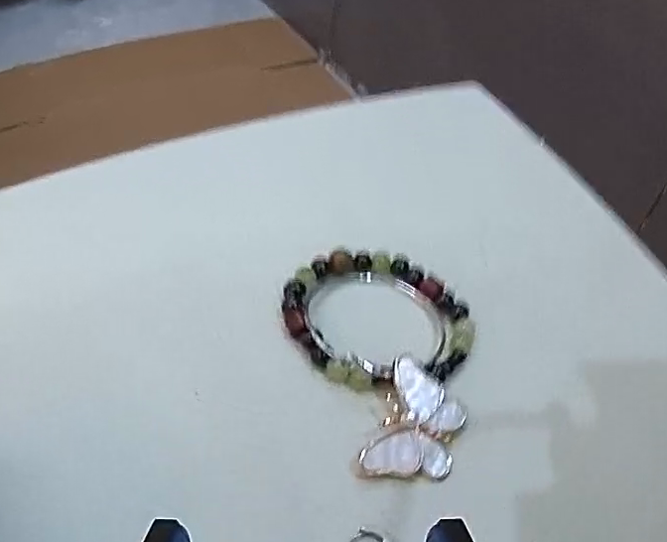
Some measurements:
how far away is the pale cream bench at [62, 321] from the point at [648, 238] 63.3 cm.
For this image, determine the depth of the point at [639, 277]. 25.1 cm.
